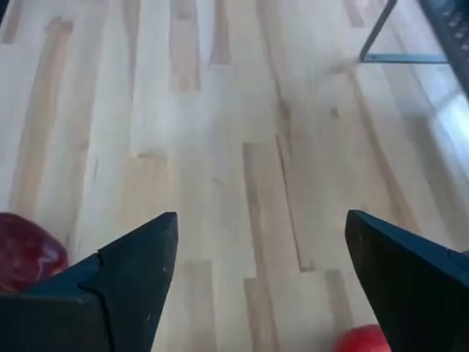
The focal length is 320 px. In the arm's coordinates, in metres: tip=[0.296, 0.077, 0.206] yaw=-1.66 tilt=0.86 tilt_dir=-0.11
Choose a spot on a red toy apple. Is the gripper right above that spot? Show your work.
Red toy apple: at (363, 338)
Spot straight below the gripper: (245, 304)
Gap right in the picture ~ 0.088 m
Gap up in the picture ~ -0.030 m
Picture right, in the arm's axes = (cos(yaw), sin(yaw)) = (cos(-1.66), sin(-1.66)) = (-0.089, -0.996)
Picture up, in the arm's axes = (-sin(yaw), cos(yaw)) = (0.996, -0.089)
Move = gap right * picture right + gap up * picture up = 0.088 * (-0.089, -0.996) + (-0.030) * (0.996, -0.089) = (-0.038, -0.085) m
New position = tip + move = (0.296, 0.077) + (-0.038, -0.085) = (0.258, -0.008) m
Distance to move = sqrt((-0.038)**2 + (-0.085)**2) = 0.093 m
Lined up (within 0.02 m)? 0.093 >= 0.02, so no
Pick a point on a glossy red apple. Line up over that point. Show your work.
Glossy red apple: at (5, 254)
Spot straight below the gripper: (245, 304)
Gap right in the picture ~ -0.191 m
Gap up in the picture ~ 0.028 m
Picture right, in the arm's axes = (cos(yaw), sin(yaw)) = (cos(-1.66), sin(-1.66)) = (-0.089, -0.996)
Picture up, in the arm's axes = (-sin(yaw), cos(yaw)) = (0.996, -0.089)
Move = gap right * picture right + gap up * picture up = -0.191 * (-0.089, -0.996) + 0.028 * (0.996, -0.089) = (0.045, 0.188) m
New position = tip + move = (0.296, 0.077) + (0.045, 0.188) = (0.341, 0.265) m
Distance to move = sqrt(0.045**2 + 0.188**2) = 0.193 m
Lined up before moving (within 0.02 m)? 0.193 >= 0.02, so no
